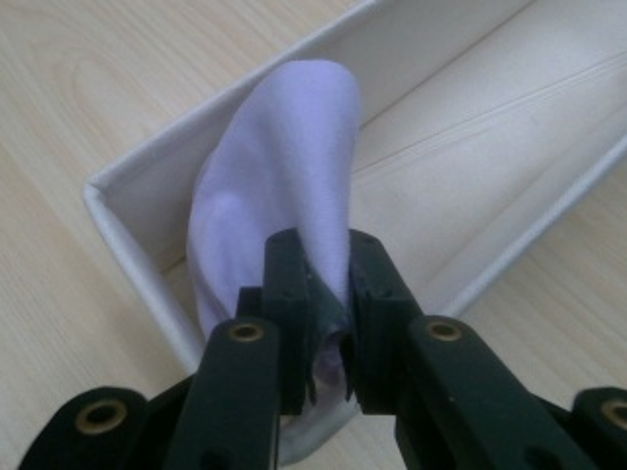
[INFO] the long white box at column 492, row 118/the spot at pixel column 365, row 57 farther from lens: The long white box at column 492, row 118.
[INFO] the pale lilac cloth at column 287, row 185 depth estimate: 10.4 cm.
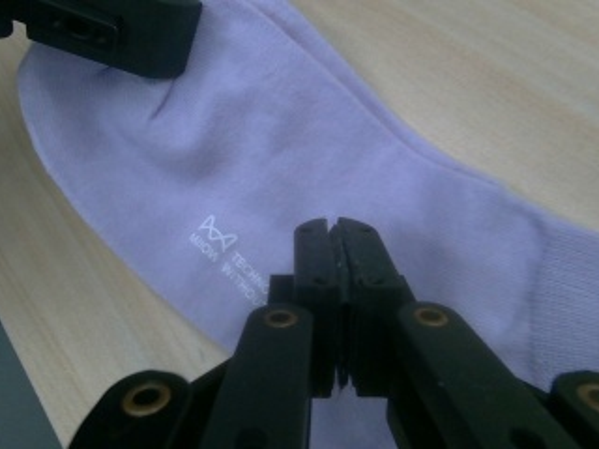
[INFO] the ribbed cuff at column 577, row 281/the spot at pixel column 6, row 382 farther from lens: The spot at pixel column 6, row 382.
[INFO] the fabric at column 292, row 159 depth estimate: 12.2 cm.
